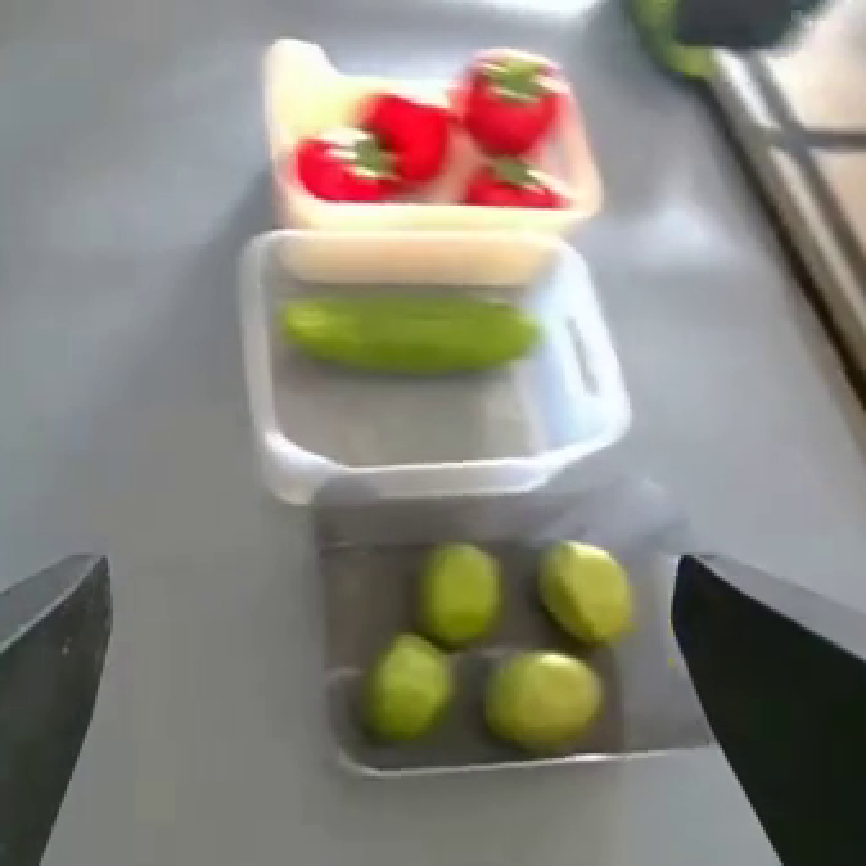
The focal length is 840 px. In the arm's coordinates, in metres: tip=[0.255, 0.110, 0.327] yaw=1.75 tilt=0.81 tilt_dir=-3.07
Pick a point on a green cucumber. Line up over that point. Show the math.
Green cucumber: at (433, 335)
Going straight down, the gripper lands at: (277, 795)
Error right in the picture ≈ 0.082 m
Error up in the picture ≈ 0.256 m
Picture right, in the arm's axes = (cos(yaw), sin(yaw)) = (cos(1.75), sin(1.75)) = (-0.178, 0.984)
Picture up, in the arm's axes = (-sin(yaw), cos(yaw)) = (-0.984, -0.178)
Move = error right * picture right + error up * picture up = 0.082 * (-0.178, 0.984) + 0.256 * (-0.984, -0.178) = (-0.267, 0.035) m
New position = tip + move = (0.255, 0.110) + (-0.267, 0.035) = (-0.012, 0.145) m
Distance to move = sqrt((-0.267)^2 + 0.035^2) = 0.269 m
Lined up already (within 0.02 m)? 0.269 >= 0.02, so no
